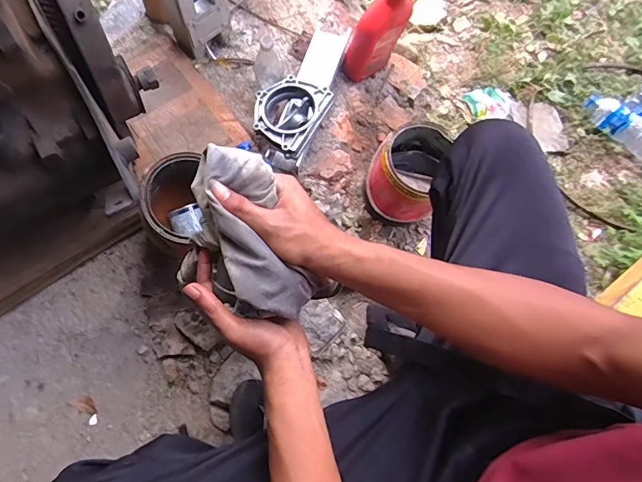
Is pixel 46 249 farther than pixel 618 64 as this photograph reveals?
No

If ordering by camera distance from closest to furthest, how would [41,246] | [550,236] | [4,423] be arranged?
[550,236] → [4,423] → [41,246]

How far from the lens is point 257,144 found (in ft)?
2.878

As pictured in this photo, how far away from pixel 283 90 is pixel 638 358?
73.6 centimetres

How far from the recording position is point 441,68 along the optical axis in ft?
3.567

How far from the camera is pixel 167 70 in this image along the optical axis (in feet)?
3.000

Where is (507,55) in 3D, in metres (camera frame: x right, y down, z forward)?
(0.478, -0.480, 1.122)

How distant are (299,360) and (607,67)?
3.772 feet

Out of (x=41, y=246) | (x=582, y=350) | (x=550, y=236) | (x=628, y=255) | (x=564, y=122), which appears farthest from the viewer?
(x=564, y=122)

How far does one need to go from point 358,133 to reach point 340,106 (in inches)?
2.99

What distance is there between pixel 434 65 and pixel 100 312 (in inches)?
38.70

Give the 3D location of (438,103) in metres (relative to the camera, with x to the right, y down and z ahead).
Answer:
(0.283, -0.335, 1.041)

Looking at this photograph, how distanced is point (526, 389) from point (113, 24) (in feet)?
4.823

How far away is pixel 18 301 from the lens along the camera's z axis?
734 millimetres

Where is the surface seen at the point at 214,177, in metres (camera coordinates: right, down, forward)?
(-0.097, -0.057, 0.367)

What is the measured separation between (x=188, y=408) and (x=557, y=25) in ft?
4.219

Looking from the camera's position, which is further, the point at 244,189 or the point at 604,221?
the point at 604,221

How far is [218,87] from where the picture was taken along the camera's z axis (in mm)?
941

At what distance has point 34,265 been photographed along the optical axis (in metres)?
0.746

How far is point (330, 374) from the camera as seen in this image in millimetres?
787

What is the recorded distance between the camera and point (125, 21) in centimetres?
127.3

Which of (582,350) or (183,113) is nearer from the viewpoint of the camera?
(582,350)

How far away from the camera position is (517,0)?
1231 millimetres
